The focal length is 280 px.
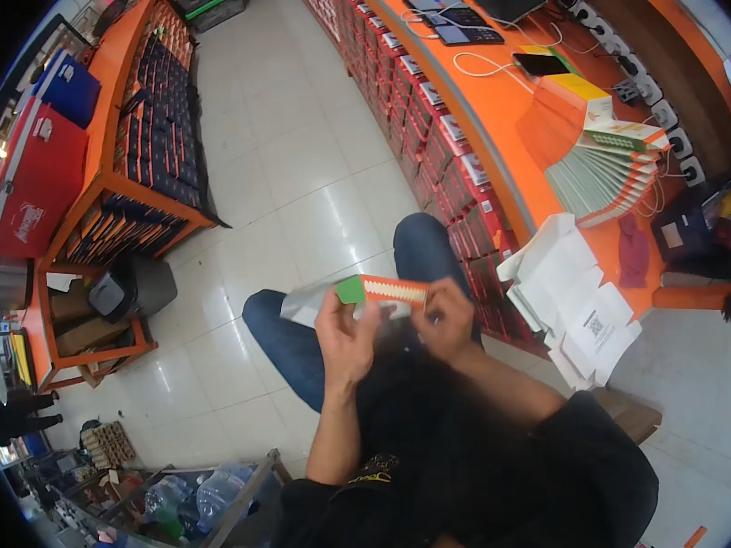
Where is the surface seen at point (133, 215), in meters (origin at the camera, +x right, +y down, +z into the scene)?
(-0.973, -0.248, 0.854)

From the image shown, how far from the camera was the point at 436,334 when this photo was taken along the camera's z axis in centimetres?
36.4

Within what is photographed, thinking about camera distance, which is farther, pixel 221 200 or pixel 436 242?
pixel 221 200

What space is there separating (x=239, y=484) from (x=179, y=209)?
1.261 m

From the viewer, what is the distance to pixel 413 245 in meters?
0.585

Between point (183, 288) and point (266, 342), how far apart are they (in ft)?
3.475

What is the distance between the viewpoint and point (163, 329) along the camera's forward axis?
1.279 metres

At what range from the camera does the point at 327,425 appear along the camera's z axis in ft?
1.066

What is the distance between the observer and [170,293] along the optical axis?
130.0 cm

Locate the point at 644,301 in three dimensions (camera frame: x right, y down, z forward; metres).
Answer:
(0.753, 0.068, 0.471)

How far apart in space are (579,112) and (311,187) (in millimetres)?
1178

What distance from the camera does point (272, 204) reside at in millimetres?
1287

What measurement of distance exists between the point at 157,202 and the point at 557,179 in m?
1.310

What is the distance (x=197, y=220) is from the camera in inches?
45.81

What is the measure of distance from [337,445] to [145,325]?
156.4 centimetres

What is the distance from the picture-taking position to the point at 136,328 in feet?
3.816

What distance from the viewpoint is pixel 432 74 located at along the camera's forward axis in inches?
18.91

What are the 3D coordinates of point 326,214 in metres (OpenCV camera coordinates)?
(-0.186, -0.284, 1.310)

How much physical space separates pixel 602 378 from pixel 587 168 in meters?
0.376
